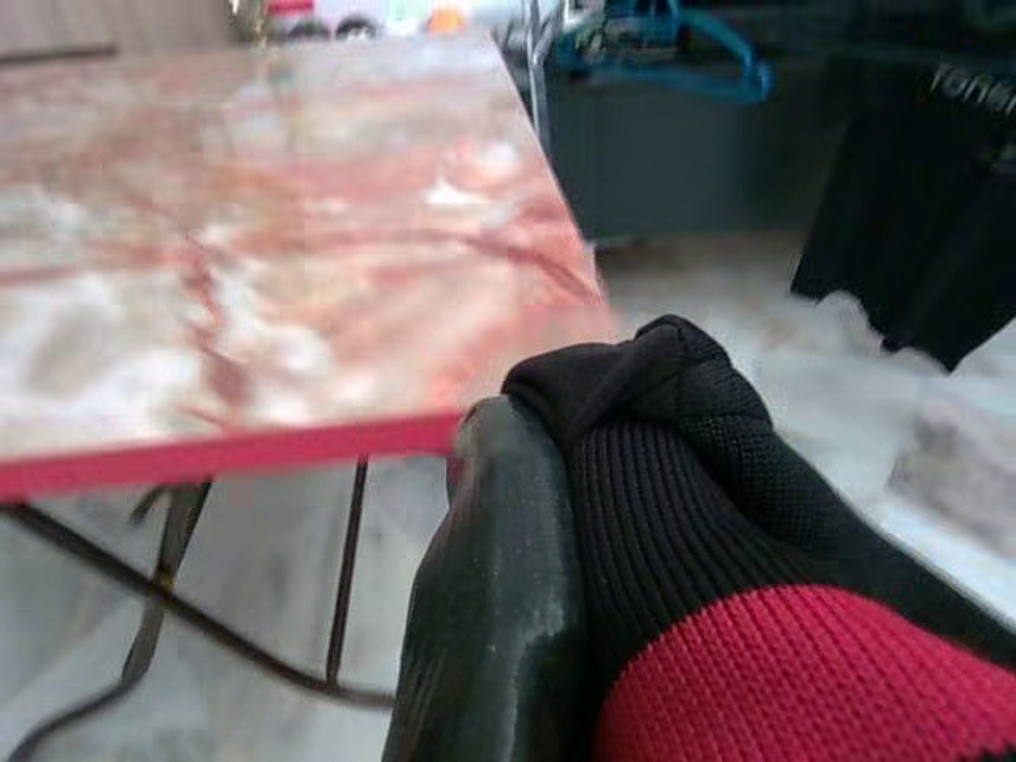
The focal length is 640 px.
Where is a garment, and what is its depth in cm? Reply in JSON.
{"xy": [918, 205], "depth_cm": 97.1}
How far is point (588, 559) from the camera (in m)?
0.064
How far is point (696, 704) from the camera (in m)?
0.056
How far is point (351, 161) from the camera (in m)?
0.421
